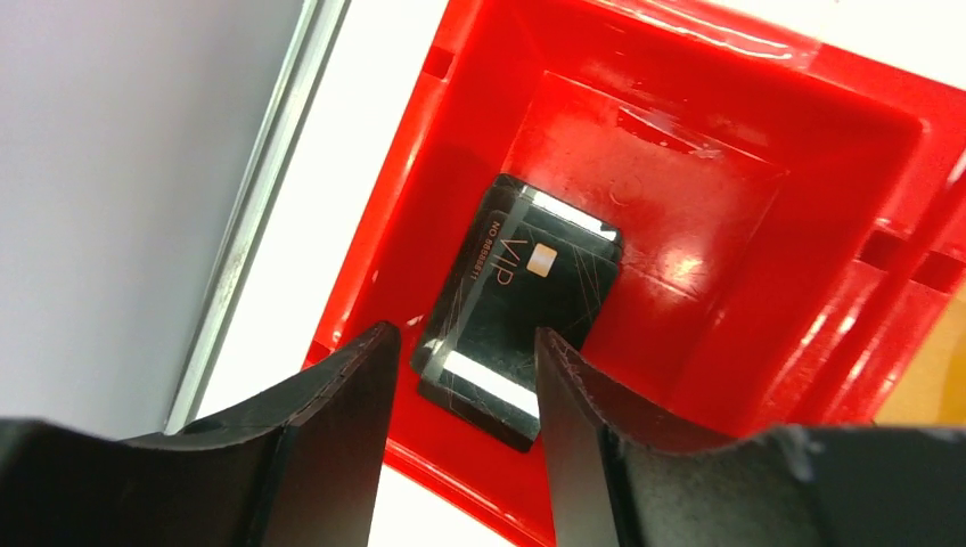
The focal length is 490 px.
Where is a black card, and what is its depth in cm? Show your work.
Pixel: (534, 268)
Edges: (461, 415), (566, 204)
Size in pixels = sqrt((566 - 461)**2 + (415 - 204)**2) = 236 px
True size ~ 9.4 cm
Distance from the camera = focal length * true size / size in pixels = 490 * 9.4 / 236 = 19.5 cm
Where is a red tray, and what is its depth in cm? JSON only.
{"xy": [762, 150], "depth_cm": 16.2}
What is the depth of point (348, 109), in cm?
22.2
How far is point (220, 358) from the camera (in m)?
0.26
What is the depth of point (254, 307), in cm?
24.8
